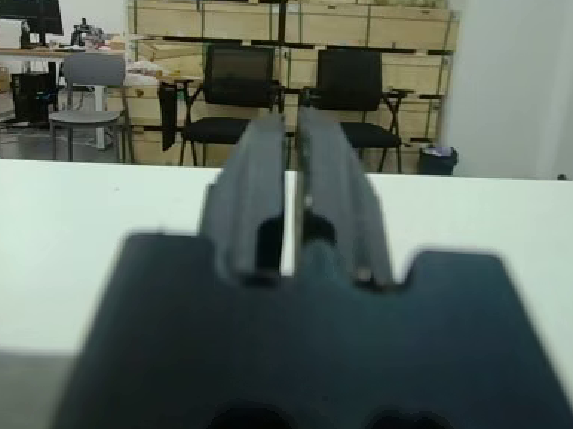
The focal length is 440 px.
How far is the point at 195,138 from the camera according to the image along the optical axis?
7.724 feet

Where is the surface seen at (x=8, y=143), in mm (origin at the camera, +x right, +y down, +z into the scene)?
(-2043, -523, 3176)

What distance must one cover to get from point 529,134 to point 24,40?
3532mm

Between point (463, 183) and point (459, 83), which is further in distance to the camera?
point (459, 83)

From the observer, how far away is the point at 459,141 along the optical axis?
2600 millimetres

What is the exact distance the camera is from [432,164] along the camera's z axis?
241.3 cm

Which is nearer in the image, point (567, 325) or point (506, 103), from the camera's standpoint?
point (567, 325)

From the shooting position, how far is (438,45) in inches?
103.89

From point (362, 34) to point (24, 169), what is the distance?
2.450 m

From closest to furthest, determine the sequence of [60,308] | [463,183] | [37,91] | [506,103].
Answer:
1. [60,308]
2. [463,183]
3. [506,103]
4. [37,91]

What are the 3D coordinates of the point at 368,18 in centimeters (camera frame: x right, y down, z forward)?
(52.3, -123.9, 264.6)

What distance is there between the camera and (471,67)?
2446mm

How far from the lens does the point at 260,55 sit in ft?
8.564

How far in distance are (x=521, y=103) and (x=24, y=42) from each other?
3.448m

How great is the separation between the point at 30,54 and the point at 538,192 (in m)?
3.201

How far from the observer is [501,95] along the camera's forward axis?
2.473m

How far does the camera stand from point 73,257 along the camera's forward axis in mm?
420

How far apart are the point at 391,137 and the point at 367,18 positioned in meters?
0.853

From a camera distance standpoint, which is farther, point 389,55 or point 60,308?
point 389,55

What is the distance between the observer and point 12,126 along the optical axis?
3540 mm

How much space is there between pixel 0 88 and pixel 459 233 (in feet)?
14.187

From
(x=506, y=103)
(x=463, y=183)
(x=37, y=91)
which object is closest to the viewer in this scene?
(x=463, y=183)

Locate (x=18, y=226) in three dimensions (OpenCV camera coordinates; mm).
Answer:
(-292, 12, 482)
